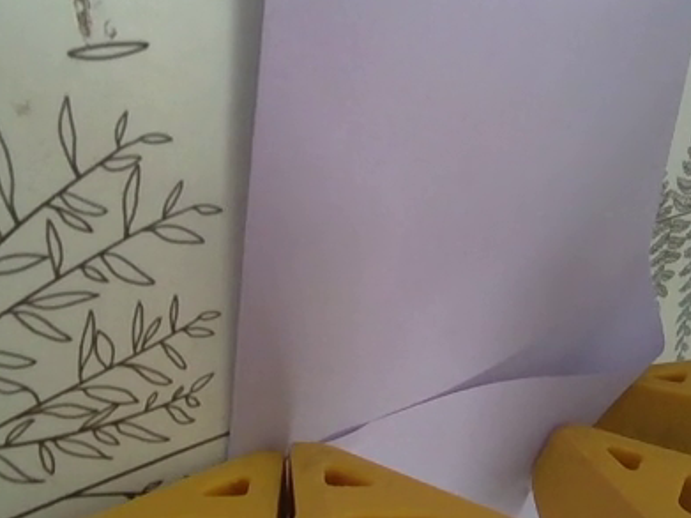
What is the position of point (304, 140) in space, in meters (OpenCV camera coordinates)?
(-0.005, -0.014, 0.081)

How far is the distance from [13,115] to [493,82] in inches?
2.57

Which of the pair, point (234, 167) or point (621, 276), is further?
point (621, 276)

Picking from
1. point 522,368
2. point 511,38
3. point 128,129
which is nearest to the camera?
point 128,129

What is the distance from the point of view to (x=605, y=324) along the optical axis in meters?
0.14

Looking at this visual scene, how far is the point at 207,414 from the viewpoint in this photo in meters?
0.09

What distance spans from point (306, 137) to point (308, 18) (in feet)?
0.04

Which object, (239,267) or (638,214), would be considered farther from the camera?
(638,214)

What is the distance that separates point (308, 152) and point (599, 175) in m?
0.07

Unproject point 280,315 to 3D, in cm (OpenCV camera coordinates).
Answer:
(-0.8, 0.7, 8.7)

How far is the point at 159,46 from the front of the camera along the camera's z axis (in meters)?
0.07

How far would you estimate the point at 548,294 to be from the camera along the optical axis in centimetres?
12.6

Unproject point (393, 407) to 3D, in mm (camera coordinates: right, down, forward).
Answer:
(7, 22, 107)

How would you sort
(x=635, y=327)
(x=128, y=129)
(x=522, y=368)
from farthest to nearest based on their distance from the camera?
(x=635, y=327) → (x=522, y=368) → (x=128, y=129)

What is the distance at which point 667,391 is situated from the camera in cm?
13.8

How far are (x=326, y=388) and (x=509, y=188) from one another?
4.2 cm

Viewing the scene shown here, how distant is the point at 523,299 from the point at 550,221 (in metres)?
0.01

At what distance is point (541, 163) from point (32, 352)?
0.08 m

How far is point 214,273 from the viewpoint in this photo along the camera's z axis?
0.08 meters

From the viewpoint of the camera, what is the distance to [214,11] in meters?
0.07

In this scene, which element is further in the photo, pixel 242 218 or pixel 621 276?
pixel 621 276

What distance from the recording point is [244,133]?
2.99 inches

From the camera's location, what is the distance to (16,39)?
58 millimetres
